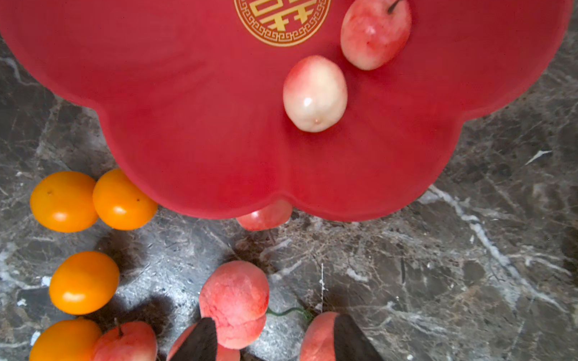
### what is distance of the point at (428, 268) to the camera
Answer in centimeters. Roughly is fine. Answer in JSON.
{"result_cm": 17}

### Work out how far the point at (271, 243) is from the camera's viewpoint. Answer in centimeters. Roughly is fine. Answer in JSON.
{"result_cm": 16}

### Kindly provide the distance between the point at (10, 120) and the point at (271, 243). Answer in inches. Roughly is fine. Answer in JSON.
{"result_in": 7}

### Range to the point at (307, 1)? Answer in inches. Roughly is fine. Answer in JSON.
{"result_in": 6}

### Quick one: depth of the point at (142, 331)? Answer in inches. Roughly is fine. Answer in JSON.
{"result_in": 5}

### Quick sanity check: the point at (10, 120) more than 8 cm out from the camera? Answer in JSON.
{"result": true}

